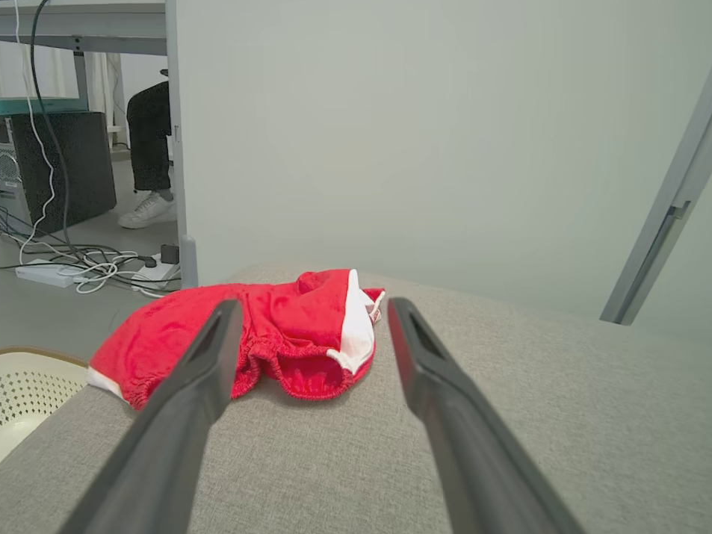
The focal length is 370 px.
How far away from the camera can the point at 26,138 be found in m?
1.200

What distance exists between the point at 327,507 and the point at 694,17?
0.835 meters

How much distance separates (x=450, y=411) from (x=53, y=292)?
141.7 centimetres

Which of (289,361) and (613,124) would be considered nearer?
(289,361)

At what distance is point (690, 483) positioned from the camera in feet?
0.856

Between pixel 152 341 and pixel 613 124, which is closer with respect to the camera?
pixel 152 341

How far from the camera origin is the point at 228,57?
0.722 metres

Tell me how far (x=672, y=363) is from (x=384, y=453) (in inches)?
13.95

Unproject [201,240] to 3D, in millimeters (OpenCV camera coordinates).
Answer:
(-399, -66, 923)

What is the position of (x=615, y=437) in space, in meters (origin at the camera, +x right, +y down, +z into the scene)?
(0.197, 0.129, 0.293)

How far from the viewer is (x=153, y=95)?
1.434 meters

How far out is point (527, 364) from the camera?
1.203 ft

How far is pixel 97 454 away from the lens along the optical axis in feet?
0.757

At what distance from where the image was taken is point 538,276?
778 millimetres

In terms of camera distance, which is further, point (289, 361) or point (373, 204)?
point (373, 204)

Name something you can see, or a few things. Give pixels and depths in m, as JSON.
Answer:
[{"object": "black computer tower", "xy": [42, 169], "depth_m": 1.299}, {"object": "shorts", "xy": [293, 334], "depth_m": 0.333}]

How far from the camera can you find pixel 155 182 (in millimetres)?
1634

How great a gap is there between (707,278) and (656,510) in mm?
683
